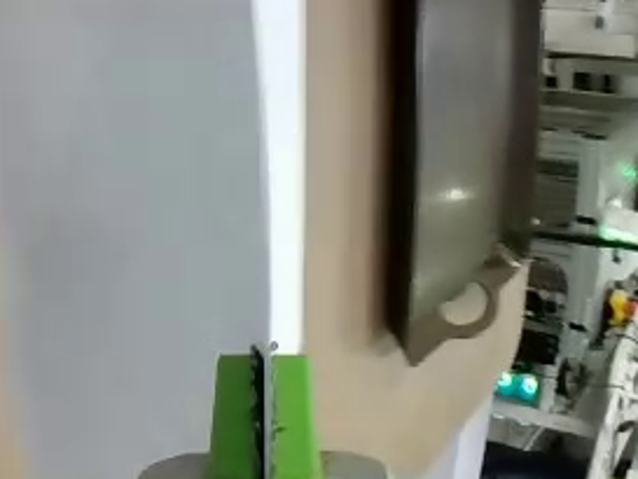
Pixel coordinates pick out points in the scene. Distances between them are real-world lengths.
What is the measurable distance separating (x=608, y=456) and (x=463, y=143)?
6.386ft

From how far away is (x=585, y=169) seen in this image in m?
2.13

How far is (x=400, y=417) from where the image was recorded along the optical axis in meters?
0.69

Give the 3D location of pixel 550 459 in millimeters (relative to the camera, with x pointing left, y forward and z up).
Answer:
(-795, 2752, -752)

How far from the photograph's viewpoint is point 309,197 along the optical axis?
500 millimetres

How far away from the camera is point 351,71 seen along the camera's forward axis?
1.708 feet

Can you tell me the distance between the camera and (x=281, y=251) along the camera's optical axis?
1.576 feet

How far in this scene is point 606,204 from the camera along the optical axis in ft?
7.16

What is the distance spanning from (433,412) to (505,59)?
13.05 inches

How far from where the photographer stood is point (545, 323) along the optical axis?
7.591 ft

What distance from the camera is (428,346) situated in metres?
0.64

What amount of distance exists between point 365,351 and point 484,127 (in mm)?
248

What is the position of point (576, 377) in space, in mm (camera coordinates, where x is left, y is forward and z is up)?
(-766, 2415, -414)

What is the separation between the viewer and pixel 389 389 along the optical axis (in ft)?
2.16

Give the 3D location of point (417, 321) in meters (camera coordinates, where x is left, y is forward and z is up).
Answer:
(-0.077, 0.650, -0.064)
